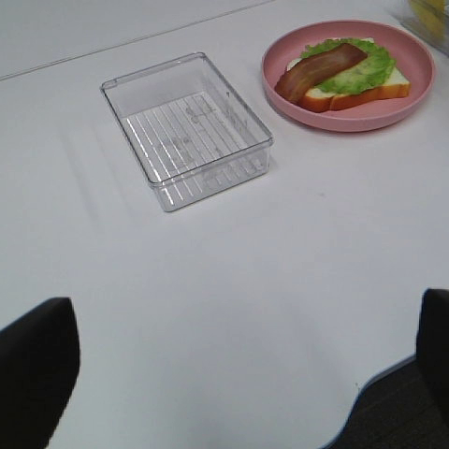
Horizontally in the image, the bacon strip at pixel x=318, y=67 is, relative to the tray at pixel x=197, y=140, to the right.
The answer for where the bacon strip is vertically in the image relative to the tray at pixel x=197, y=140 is up.
